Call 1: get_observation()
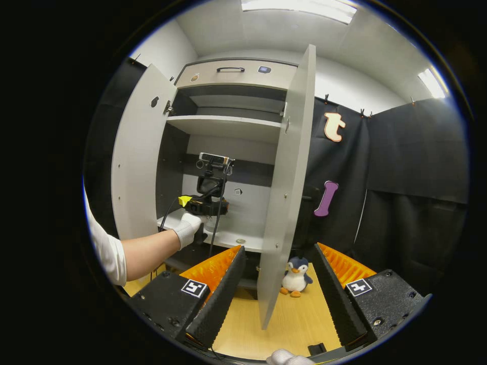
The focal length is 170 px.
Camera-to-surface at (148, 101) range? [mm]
398
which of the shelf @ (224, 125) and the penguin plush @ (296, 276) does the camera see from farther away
penguin plush
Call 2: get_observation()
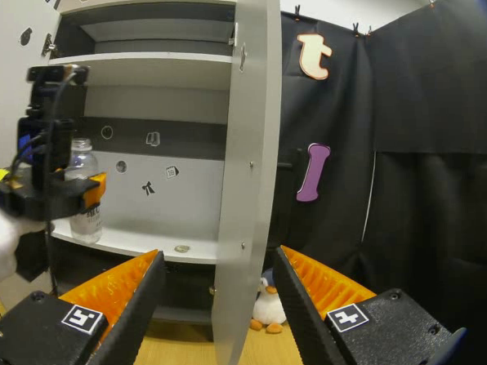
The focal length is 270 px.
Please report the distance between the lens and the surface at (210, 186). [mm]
714
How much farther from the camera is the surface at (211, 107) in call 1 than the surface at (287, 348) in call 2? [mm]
96
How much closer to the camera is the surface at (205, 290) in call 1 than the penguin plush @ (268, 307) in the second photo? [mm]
631
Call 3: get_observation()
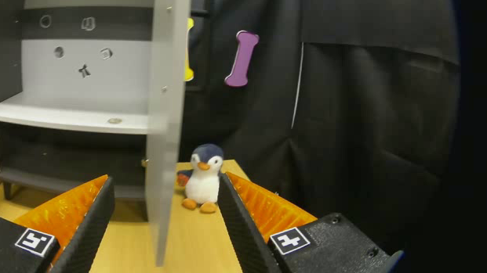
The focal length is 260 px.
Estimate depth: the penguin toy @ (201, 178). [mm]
778
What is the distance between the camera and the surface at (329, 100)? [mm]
1229
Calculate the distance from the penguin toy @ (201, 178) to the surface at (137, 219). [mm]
237
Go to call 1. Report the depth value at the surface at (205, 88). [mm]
496
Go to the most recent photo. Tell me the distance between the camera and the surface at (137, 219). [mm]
649
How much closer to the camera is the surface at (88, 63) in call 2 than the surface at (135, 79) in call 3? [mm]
261
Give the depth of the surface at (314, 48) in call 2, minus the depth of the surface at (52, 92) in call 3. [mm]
534
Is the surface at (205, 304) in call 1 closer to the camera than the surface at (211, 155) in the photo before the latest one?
yes
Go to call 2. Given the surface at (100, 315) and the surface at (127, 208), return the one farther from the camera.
surface at (127, 208)
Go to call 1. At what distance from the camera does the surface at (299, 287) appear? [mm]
592
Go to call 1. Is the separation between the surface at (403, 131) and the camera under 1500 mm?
yes
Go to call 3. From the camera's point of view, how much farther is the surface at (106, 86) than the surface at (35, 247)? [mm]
592
